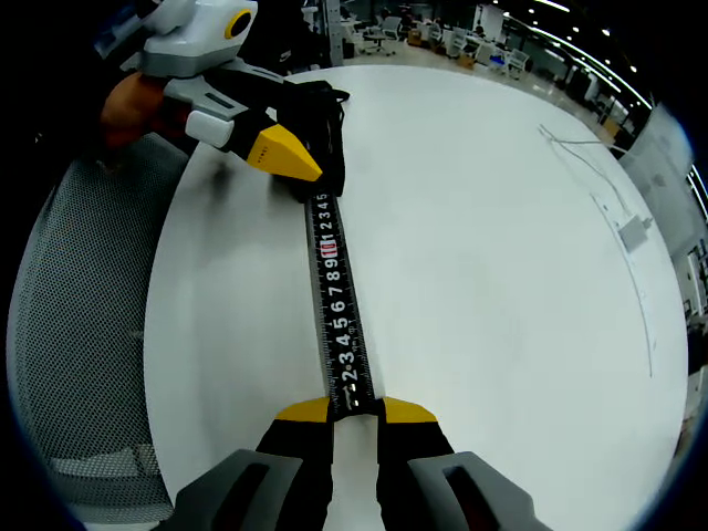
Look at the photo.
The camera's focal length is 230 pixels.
The estimated width of the black numbered blade at (340, 331) is 2.2 centimeters.
Relative to the camera, the black numbered blade at (340, 331) sits at a depth of 11.9 centimeters.
